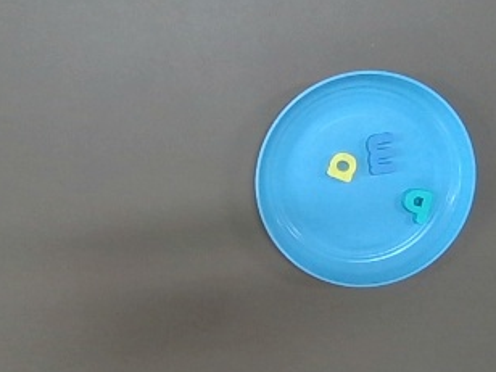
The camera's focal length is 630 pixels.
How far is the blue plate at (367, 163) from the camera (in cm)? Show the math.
Actual size ~ 19.4 cm
Opposite edges: (256, 178), (474, 178)
Size in pixels = 474 - 256 = 218 px
Distance from the camera = focal length * actual size / size in pixels = 630 * 19.4 / 218 = 56.1 cm
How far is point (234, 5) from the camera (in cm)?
55.7
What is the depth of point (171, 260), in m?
0.594
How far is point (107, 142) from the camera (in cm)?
57.7
